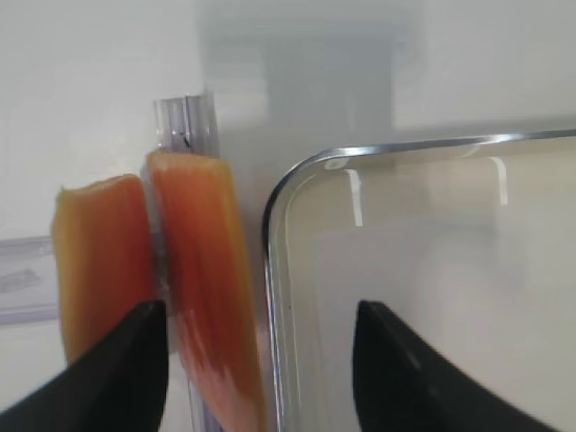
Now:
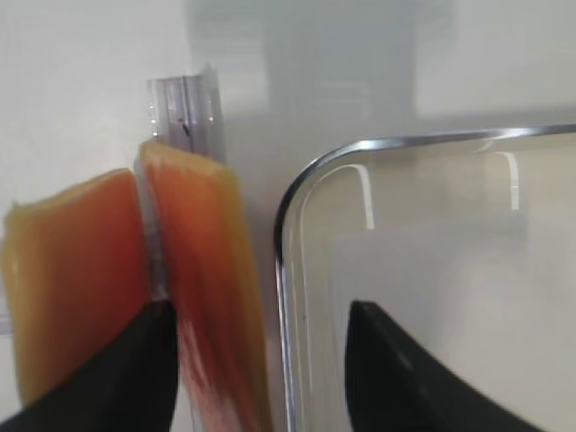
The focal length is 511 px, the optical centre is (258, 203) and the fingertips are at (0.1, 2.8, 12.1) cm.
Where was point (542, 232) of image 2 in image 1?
[510, 231]
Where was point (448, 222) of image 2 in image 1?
[425, 220]
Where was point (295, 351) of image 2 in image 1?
[281, 336]
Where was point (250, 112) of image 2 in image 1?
[244, 125]
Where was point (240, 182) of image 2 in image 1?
[235, 183]
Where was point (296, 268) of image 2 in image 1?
[281, 262]
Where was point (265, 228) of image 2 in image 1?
[254, 229]
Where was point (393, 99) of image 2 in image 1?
[372, 113]
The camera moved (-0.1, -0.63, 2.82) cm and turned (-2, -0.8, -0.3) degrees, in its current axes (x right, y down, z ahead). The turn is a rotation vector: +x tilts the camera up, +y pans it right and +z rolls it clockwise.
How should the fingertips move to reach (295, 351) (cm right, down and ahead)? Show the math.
Same point in image 1: (281, 336)
Lens distortion: small
With the camera's turn undone = (281, 336) rotated by (2, 0.8, 0.3) degrees = (287, 317)
Shift in y = 317 − 351 = -34 px
Pixels from centre = 317 − 203 = 114 px
Depth = (focal length × move down − pixels from centre × move ahead) ÷ shift = (511 × (-0.63) − 114 × 2.82) ÷ (-34) = (-321.93 − 321.48) ÷ (-34) = -643.41 ÷ (-34) = 18.9 cm
Right of the camera = (x − centre x) × depth ÷ focal length = (295 − 258) × 18.9 ÷ 511 = 1.4 cm
Down from the camera = (y − centre y) × depth ÷ focal length = (351 − 203) × 18.9 ÷ 511 = 5.5 cm
Offset = (right, down, depth) − fingertips = (1.4, 5.5, 18.9) − (0.1, 2.8, 12.1) = (1.3, 2.7, 6.8) cm
If I closed now, would that point be between the fingertips? no
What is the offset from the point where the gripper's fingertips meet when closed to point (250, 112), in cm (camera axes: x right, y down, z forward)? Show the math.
Same point in image 1: (244, 125)
Lens distortion: small
With the camera's turn undone = (244, 125) rotated by (2, 0.8, 0.3) degrees = (252, 107)
Shift in y = 107 − 112 = -5 px, too small to triangulate
Depth by eye ≈ 17.4 cm
Right of the camera = (x − centre x) × depth ÷ focal length = (250 − 258) × 17.4 ÷ 511 = -0.3 cm
Down from the camera = (y − centre y) × depth ÷ focal length = (112 − 203) × 17.4 ÷ 511 = -3.1 cm
Offset = (right, down, depth) − fingertips = (-0.3, -3.1, 17.4) − (0.1, 2.8, 12.1) = (-0.4, -5.9, 5.3) cm
If I closed now, would that point be between the fingertips? no
